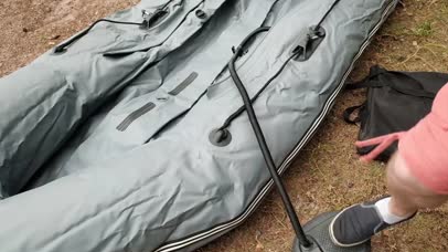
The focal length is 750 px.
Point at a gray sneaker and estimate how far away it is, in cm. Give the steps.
Pixel: (358, 224)
Endpoints: (330, 234), (415, 213)
Apparent size = √((415 - 330)² + (234 - 213)²) = 88 px
True size ≈ 28.4 cm
Depth = focal length × true size / apparent size = 750 × 28.4 / 88 = 242.0 cm
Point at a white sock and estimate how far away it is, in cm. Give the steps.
Pixel: (387, 213)
Endpoints: (377, 201), (400, 221)
Apparent size = √((400 - 377)² + (221 - 201)²) = 30 px
True size ≈ 9.2 cm
Depth = focal length × true size / apparent size = 750 × 9.2 / 30 = 230.0 cm
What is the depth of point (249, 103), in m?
2.588
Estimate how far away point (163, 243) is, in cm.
244.5
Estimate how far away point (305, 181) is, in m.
2.809
